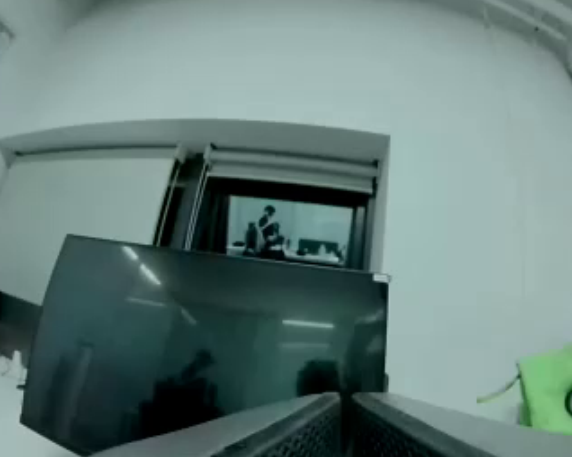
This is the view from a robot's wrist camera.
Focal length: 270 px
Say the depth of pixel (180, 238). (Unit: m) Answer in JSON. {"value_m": 1.146}
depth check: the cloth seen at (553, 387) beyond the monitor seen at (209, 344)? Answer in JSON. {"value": false}
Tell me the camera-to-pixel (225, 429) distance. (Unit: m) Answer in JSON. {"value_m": 0.074}
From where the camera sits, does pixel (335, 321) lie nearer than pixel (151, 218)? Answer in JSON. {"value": true}
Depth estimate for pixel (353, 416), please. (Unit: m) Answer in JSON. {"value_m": 0.090}
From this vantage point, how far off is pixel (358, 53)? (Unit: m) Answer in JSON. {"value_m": 1.059}
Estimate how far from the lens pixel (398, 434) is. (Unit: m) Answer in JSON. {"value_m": 0.067}
